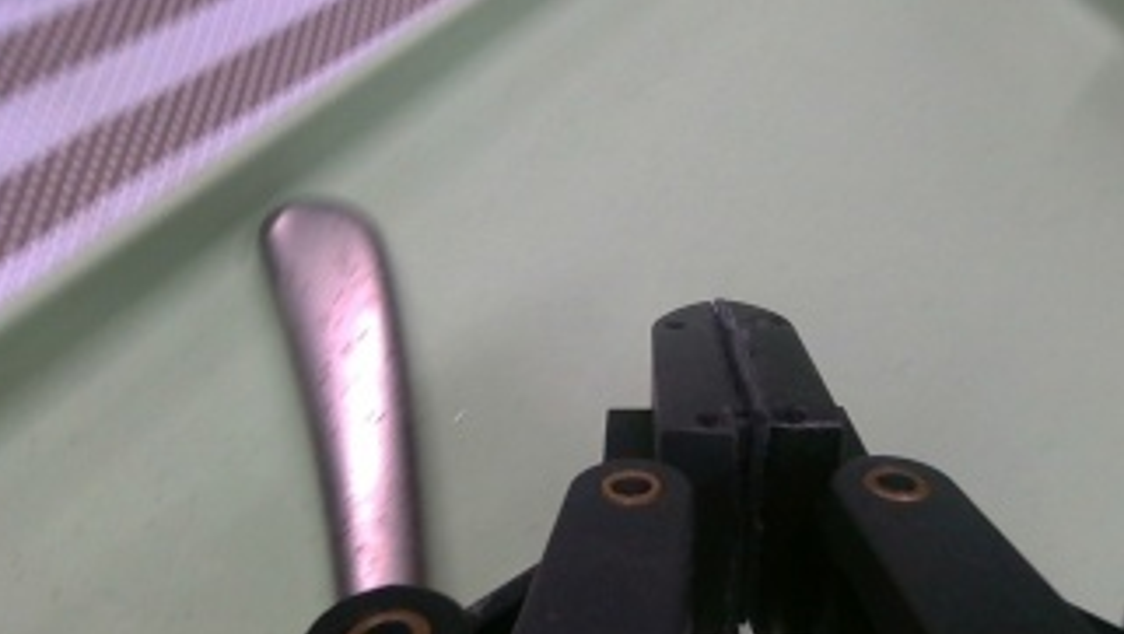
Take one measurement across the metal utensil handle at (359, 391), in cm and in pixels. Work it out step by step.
Actual size ≈ 1.5 cm
Edges: (303, 402), (407, 383)
Size in the image = √((407 - 303)² + (402 - 383)²) = 106 px
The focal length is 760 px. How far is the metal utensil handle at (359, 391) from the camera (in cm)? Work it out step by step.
Depth = focal length × actual size / size in the image = 760 × 1.5 / 106 = 10.8 cm
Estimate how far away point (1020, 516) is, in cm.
14.1
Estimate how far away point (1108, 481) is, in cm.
15.1
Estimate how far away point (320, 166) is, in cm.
12.3
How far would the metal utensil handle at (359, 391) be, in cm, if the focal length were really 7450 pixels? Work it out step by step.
Depth = focal length × actual size / size in the image = 7450 × 1.5 / 106 = 105.4 cm
